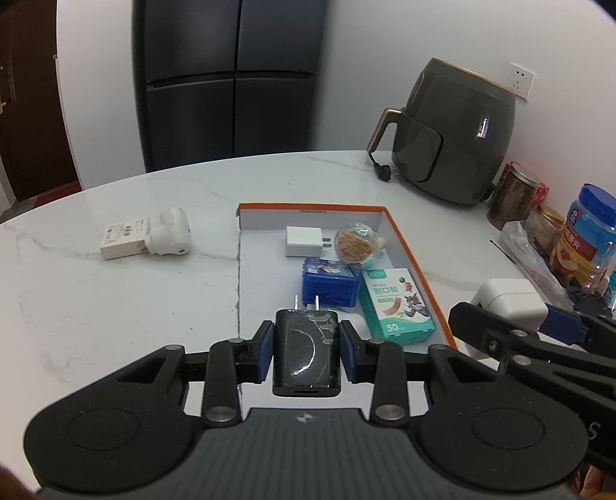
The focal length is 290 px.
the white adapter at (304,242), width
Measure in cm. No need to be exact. 5 cm, roughly.
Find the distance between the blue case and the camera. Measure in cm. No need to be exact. 28 cm.
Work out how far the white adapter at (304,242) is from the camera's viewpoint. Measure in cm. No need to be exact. Roughly 38 cm.
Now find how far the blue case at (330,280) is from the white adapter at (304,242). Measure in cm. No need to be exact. Around 11 cm, point to point.
